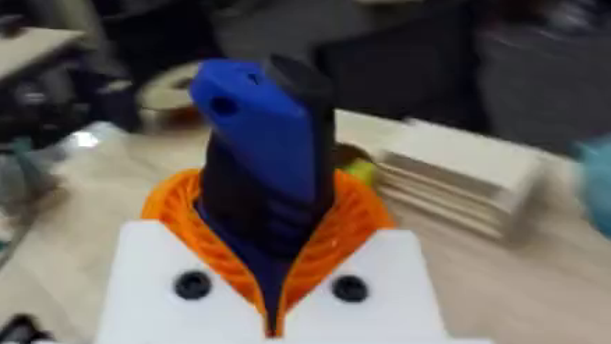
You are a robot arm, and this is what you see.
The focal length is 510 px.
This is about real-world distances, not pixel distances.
The segment joining pixel (599, 75) and pixel (516, 48) has a length of 51 centimetres.
Along the camera's viewing axis, pixel (494, 4) is 303 centimetres out.
Checking pixel (444, 64) against pixel (501, 204), the one with less depth is pixel (501, 204).
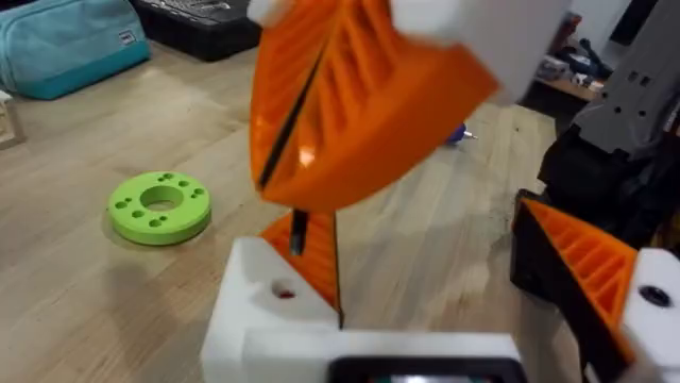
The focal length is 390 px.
The segment joining pixel (270, 46) and pixel (482, 342) has a length of 12 centimetres.
Along the camera's viewing axis, pixel (504, 45) is 9 centimetres out.
Checking pixel (232, 148) against pixel (270, 46), the one with less depth is pixel (270, 46).
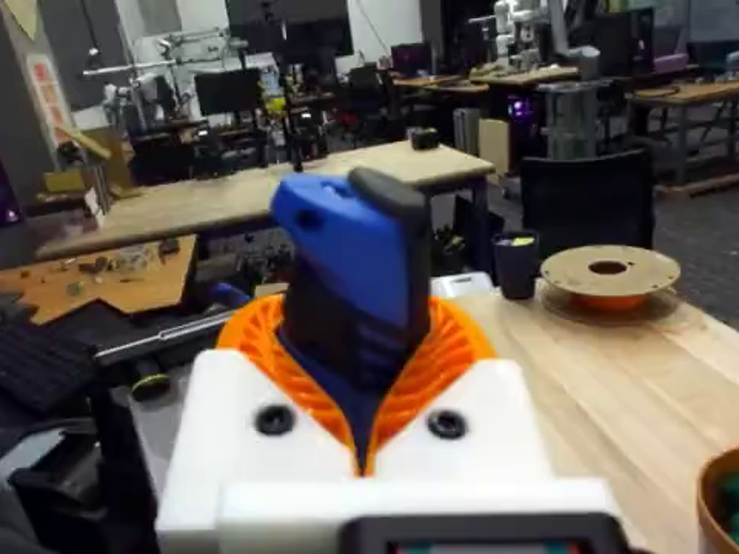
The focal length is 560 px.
The segment joining pixel (625, 199) and pixel (5, 99) has a length of 309 centimetres.
Along the camera's viewing axis, pixel (425, 131) is 299 centimetres out.
Checking pixel (605, 202) against pixel (325, 73), the one with less depth is pixel (605, 202).
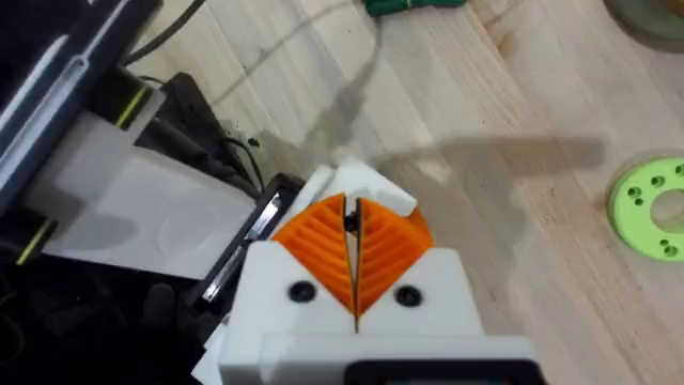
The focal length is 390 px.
The segment joining pixel (533, 292) and pixel (399, 55) has a length of 27 centimetres.
Along the camera's viewing axis, pixel (533, 292) is 38 centimetres out.
Checking pixel (319, 119) against pixel (65, 184), the one with less depth is pixel (65, 184).
